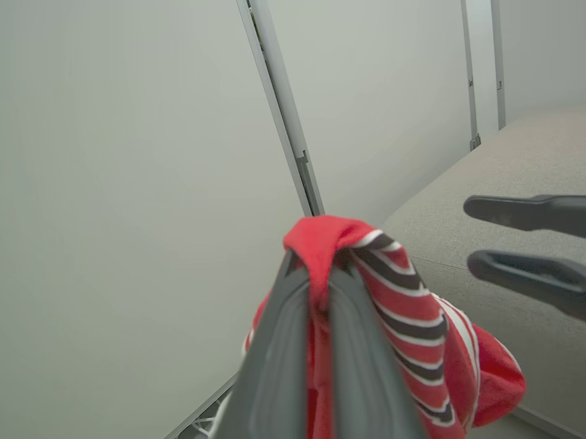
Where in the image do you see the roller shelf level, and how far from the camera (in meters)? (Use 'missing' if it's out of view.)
missing

pinched jersey visible? (Y/N)
Y

